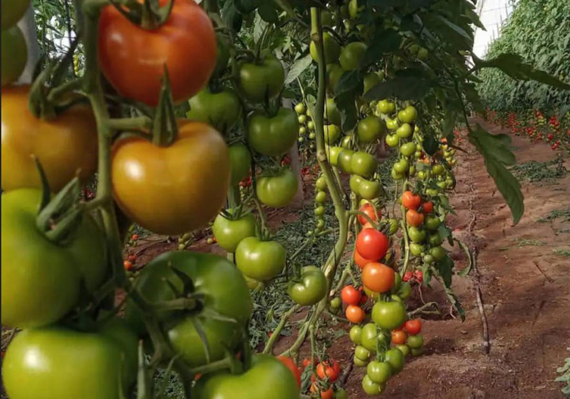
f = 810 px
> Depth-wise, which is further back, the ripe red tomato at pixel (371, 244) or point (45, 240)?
The ripe red tomato at pixel (371, 244).
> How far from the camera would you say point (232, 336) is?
639 millimeters.
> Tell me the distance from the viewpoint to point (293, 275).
1059 millimeters.
